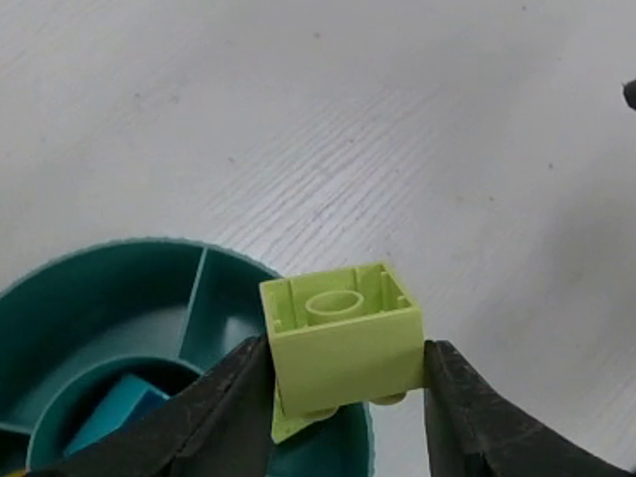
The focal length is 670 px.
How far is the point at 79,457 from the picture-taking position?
86mm

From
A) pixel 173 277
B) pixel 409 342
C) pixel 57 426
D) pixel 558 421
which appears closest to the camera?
pixel 409 342

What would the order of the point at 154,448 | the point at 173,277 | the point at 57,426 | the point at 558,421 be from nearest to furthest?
the point at 154,448 → the point at 57,426 → the point at 173,277 → the point at 558,421

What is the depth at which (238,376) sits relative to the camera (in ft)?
0.386

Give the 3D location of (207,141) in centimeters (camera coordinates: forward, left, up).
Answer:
(35.4, 5.6, 5.0)

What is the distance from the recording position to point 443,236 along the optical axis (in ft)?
1.149

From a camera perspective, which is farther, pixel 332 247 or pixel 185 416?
pixel 332 247

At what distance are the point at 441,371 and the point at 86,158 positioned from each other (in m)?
0.275

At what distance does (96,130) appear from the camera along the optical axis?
35.1 centimetres

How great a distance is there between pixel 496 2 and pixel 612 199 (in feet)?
0.440

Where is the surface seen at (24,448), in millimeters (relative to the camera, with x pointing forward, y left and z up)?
(259, 112, -80)

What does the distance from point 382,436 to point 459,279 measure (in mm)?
90

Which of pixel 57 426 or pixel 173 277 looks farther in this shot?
pixel 173 277

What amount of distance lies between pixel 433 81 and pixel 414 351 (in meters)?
0.268

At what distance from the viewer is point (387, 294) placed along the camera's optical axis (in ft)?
0.499

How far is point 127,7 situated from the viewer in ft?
1.219

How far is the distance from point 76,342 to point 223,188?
0.351ft

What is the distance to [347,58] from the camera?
375 mm

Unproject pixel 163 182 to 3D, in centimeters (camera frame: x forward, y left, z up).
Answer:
(34.6, 7.7, 2.8)

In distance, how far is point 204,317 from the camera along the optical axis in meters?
0.250

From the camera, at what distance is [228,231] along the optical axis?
1.116 feet

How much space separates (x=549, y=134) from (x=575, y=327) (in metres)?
0.110

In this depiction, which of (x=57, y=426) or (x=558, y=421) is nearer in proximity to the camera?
(x=57, y=426)
